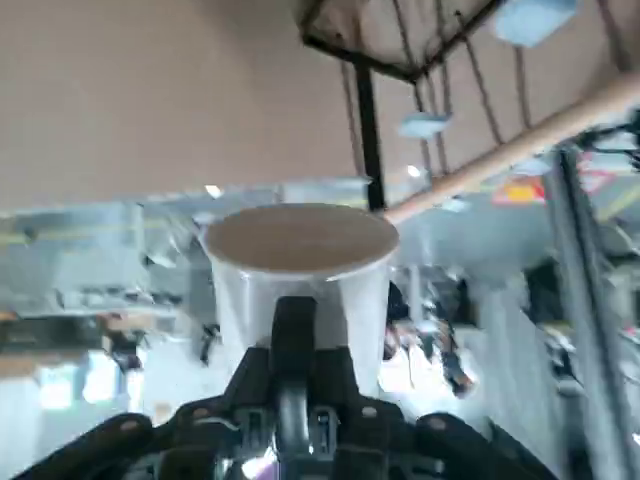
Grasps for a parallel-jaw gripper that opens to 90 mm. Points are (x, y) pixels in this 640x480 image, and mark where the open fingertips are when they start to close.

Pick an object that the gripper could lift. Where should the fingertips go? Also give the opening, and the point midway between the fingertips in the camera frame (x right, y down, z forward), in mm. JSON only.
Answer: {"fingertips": [[396, 101], [440, 58]], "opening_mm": 38, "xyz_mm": [51, -89, 211]}

